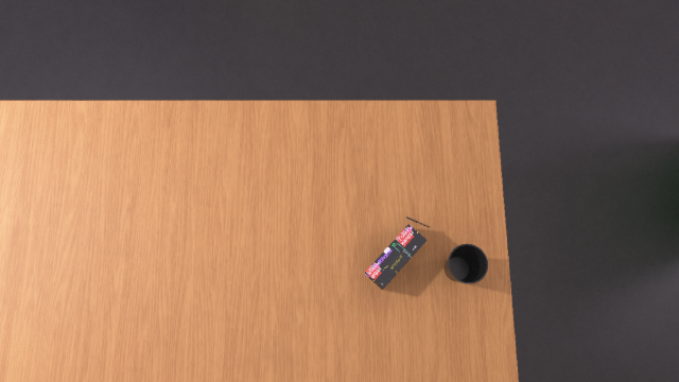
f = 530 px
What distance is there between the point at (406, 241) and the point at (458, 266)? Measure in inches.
5.2 inches.
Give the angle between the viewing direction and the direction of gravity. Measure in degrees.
14°.
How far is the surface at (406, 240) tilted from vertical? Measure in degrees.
90°.
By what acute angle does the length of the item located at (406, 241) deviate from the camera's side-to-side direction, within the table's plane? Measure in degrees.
47°.
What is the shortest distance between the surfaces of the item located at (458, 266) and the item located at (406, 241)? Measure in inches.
2.2 inches.
